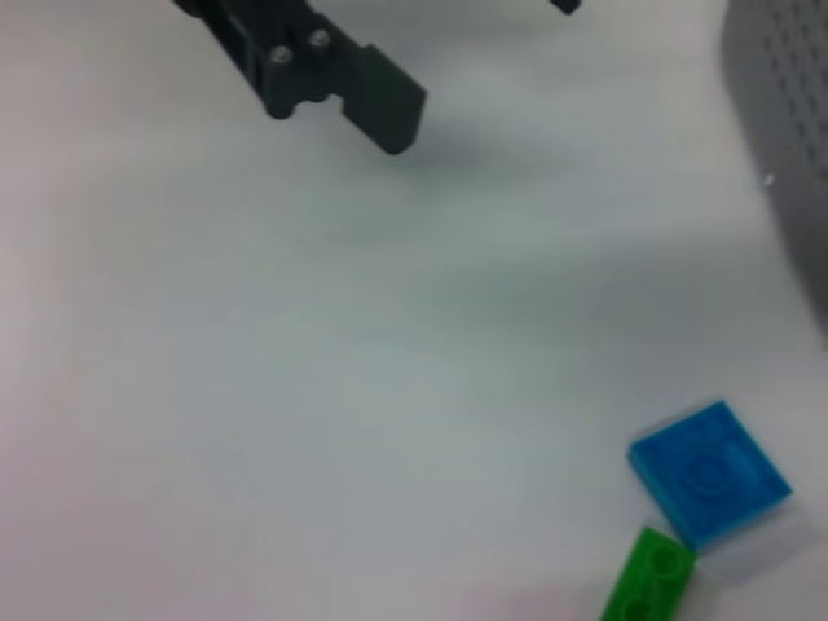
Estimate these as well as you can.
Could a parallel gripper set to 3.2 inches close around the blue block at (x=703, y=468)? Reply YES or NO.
YES

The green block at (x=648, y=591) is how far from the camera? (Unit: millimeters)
208 millimeters

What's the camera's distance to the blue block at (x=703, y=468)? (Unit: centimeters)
22.6 centimeters

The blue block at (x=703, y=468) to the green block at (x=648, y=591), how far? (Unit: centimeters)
4.0 centimeters

